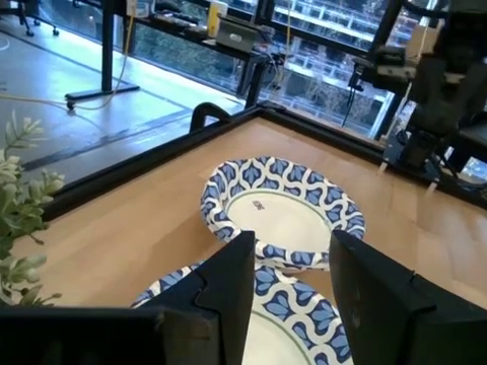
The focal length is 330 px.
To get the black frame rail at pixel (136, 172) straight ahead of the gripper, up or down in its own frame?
down
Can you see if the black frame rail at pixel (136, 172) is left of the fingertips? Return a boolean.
True
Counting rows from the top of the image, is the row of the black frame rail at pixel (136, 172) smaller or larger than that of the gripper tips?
Smaller
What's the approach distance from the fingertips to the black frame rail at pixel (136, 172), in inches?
13
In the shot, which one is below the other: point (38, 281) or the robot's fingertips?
Point (38, 281)
